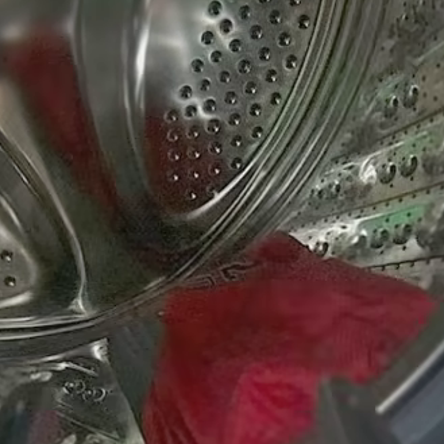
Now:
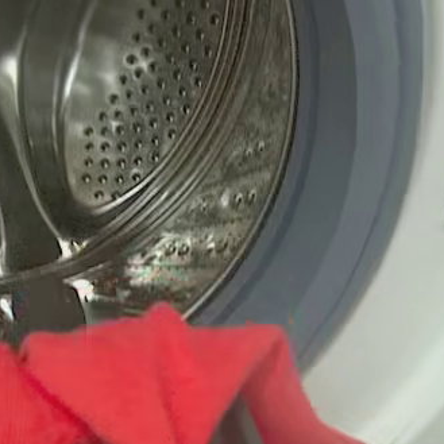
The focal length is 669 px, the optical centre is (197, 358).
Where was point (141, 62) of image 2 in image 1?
[227, 10]
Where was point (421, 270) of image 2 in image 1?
out of view
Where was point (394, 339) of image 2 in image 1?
out of view
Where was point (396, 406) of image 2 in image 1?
out of view
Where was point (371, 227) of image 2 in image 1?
out of view
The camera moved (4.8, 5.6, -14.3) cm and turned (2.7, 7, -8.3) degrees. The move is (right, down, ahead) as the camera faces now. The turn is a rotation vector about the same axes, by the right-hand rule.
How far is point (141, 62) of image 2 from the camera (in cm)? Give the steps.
In image 1: (227, 10)
Lens distortion: small
Without the rotation = (227, 10) rotated by (-2.7, -7, 8.3) degrees = (192, 52)
Parallax in x = 192 − 141 = 51 px
Pixels from centre = 192 − 197 = -5 px
Depth = (focal length × move right − pixels from centre × move ahead) / parallax = (669 × 4.8 − (-5) × (-14.3)) / 51 = (3211.2 − 71.5) / 51 = 3139.7 / 51 = 61.6 cm
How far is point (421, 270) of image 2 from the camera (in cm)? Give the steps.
In image 1: out of view, so can't triangulate
Estimated depth ≈ 32.4 cm
